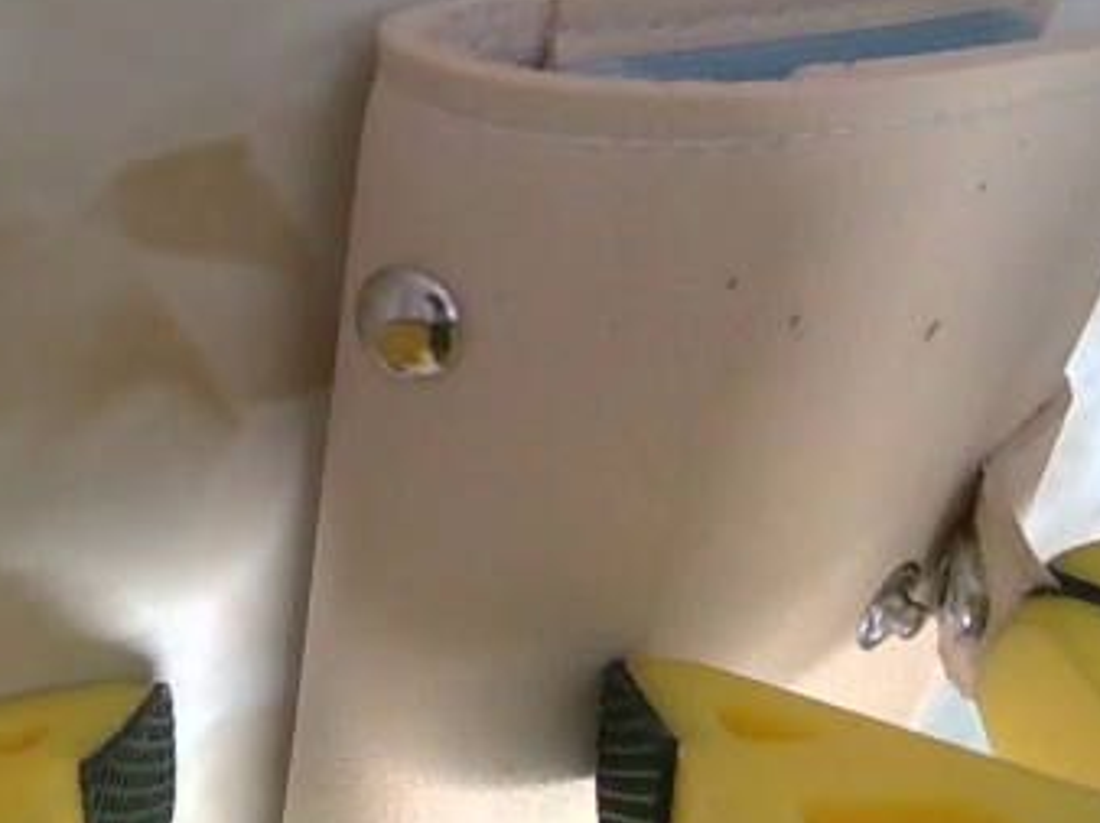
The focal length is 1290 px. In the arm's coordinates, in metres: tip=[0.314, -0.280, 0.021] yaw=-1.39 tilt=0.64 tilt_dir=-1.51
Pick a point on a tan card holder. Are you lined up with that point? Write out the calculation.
Tan card holder: at (746, 304)
Going straight down, the gripper lands at: (376, 715)
Error right in the picture ≈ 0.019 m
Error up in the picture ≈ 0.035 m
Picture right, in the arm's axes = (cos(yaw), sin(yaw)) = (cos(-1.39), sin(-1.39)) = (0.180, -0.984)
Picture up, in the arm's axes = (-sin(yaw), cos(yaw)) = (0.984, 0.180)
Move = error right * picture right + error up * picture up = 0.019 * (0.180, -0.984) + 0.035 * (0.984, 0.180) = (0.038, -0.012) m
New position = tip + move = (0.314, -0.280) + (0.038, -0.012) = (0.352, -0.292) m
Distance to move = sqrt(0.038^2 + (-0.012)^2) = 0.040 m
Lined up (within 0.02 m)? 0.040 >= 0.02, so no
